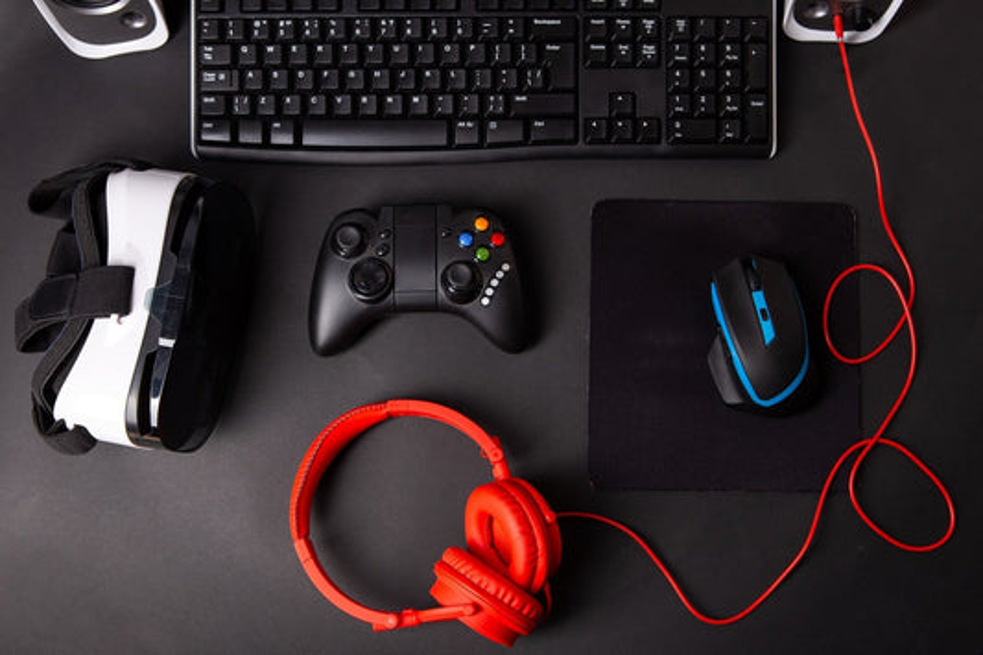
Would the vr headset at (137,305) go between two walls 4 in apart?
Nope.
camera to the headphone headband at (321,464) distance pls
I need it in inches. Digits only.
36.0
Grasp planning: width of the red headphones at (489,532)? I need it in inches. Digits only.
7.4
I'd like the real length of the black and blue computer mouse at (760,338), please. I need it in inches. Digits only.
4.3
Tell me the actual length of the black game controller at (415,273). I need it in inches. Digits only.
5.8
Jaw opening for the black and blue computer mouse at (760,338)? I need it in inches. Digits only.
2.7
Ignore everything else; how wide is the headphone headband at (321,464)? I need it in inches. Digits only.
6.1
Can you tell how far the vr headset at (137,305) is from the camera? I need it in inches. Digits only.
34.5
